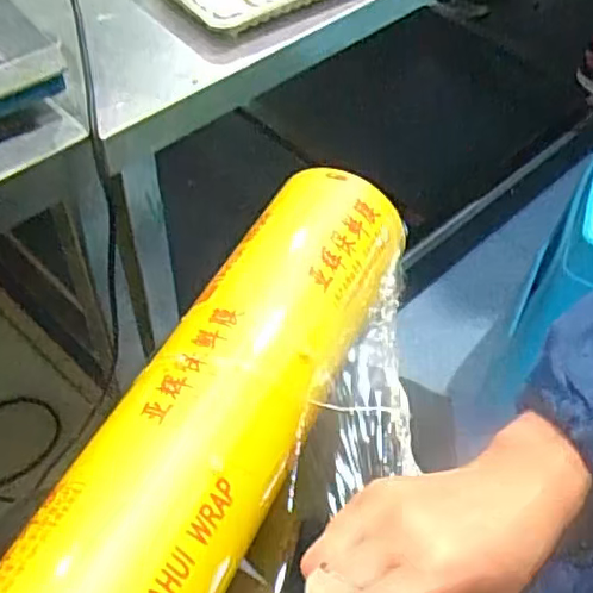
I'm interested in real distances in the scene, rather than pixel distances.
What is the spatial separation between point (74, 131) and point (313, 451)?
1.130ft

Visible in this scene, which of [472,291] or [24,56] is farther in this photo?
[472,291]

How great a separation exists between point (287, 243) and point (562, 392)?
0.203 metres

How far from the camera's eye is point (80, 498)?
0.369 m

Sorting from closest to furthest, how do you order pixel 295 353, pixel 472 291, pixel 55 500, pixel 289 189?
pixel 55 500, pixel 295 353, pixel 289 189, pixel 472 291

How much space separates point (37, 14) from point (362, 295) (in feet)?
1.523

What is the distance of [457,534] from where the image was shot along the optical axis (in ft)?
1.020

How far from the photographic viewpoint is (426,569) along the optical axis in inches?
11.79

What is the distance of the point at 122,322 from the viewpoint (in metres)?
0.780

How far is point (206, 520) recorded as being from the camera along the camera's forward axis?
372mm

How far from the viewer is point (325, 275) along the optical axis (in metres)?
0.475

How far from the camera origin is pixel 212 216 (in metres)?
0.800

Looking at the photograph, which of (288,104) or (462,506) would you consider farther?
(288,104)

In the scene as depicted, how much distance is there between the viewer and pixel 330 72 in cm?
76.3

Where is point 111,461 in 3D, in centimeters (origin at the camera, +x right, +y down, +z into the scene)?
(-9.7, 8.7, 38.1)

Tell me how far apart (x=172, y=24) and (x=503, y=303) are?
87.3cm

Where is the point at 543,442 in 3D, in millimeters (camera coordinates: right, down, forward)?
(122, 72, 357)

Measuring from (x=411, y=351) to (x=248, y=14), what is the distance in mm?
760

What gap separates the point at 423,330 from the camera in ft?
4.420

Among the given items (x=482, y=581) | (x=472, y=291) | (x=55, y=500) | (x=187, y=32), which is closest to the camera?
(x=482, y=581)

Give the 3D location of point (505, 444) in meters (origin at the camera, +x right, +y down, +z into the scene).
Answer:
(0.105, 0.074, 0.361)

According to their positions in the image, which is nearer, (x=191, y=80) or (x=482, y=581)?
(x=482, y=581)

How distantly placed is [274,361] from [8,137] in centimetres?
32.1
